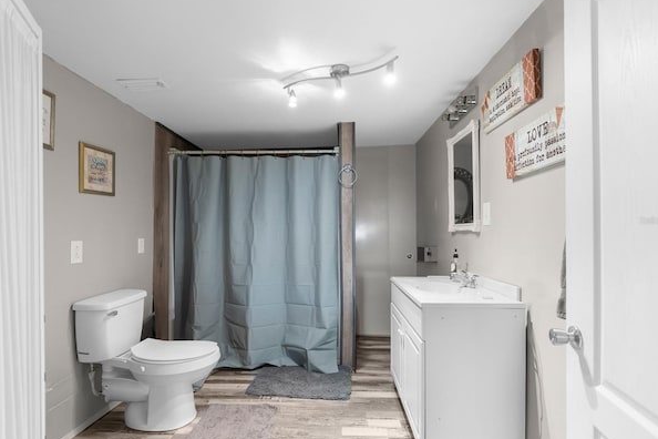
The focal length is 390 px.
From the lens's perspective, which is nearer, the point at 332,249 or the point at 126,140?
the point at 126,140

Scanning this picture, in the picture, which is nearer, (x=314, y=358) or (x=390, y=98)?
(x=390, y=98)

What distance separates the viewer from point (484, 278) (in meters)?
2.20

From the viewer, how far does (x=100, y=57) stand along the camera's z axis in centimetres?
206

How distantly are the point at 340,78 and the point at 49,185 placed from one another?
1729 millimetres

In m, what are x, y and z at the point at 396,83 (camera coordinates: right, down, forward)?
(0.42, -0.85, 2.44)

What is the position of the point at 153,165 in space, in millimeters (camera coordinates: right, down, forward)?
(-1478, -452, 3232)

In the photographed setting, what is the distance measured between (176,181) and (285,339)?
1733mm

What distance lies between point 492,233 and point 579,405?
1272 millimetres

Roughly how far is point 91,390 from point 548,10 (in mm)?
3174

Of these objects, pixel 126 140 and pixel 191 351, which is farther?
pixel 126 140

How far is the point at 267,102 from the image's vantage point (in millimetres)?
2777

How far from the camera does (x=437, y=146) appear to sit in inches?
131

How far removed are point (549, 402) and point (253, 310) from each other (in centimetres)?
234

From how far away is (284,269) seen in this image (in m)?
3.43

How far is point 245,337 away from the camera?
3332 millimetres

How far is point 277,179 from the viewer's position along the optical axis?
345 cm

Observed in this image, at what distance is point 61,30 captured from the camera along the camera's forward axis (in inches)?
70.0

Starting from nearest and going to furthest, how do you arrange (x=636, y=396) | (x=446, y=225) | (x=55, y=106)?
1. (x=636, y=396)
2. (x=55, y=106)
3. (x=446, y=225)

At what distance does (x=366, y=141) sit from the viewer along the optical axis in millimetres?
4041

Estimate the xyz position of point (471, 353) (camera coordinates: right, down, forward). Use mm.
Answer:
(662, 621, 1805)

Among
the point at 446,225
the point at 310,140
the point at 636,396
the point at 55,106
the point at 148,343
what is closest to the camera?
the point at 636,396

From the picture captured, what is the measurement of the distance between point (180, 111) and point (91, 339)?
173 centimetres
